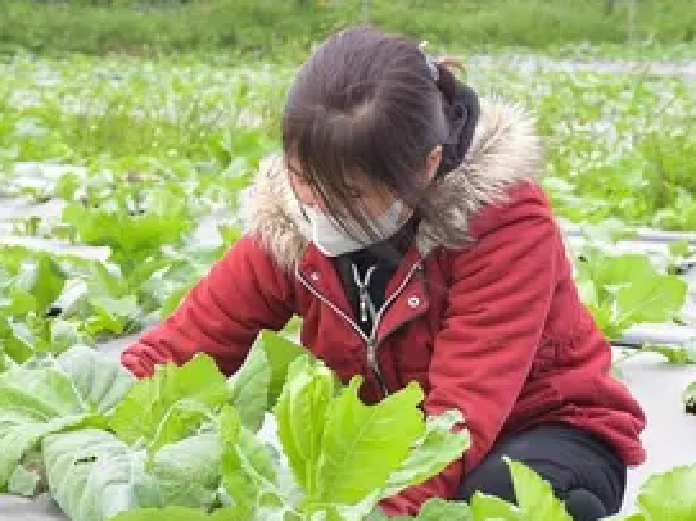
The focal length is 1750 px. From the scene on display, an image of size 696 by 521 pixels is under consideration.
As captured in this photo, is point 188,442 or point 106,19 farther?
point 106,19

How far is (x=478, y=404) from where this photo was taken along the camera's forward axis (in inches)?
87.4

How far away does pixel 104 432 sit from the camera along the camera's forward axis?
206 centimetres

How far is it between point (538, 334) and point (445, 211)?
197 mm

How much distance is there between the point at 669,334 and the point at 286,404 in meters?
1.83

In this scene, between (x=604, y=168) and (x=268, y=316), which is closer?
(x=268, y=316)

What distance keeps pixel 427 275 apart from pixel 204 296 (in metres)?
0.36

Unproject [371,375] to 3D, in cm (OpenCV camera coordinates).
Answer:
(3, 16, 245)

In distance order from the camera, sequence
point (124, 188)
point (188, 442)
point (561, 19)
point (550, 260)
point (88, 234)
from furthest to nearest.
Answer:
1. point (561, 19)
2. point (124, 188)
3. point (88, 234)
4. point (550, 260)
5. point (188, 442)

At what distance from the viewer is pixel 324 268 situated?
237 centimetres

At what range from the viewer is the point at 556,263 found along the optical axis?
7.65 ft

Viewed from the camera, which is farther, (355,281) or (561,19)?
(561,19)

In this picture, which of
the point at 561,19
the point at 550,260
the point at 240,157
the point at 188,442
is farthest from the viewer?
the point at 561,19

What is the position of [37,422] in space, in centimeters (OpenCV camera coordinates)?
(-38, 20, 212)

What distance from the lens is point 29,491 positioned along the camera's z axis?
84.6 inches

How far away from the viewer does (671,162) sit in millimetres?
6685

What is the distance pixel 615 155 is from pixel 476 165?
15.8ft

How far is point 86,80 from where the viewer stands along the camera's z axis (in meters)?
15.1

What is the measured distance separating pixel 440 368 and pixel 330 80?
407 mm

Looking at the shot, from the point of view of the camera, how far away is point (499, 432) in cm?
235

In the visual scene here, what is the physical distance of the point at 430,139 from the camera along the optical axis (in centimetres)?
219

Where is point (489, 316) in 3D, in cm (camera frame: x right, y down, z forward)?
(18, 7, 225)

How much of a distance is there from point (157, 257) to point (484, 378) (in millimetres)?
1179
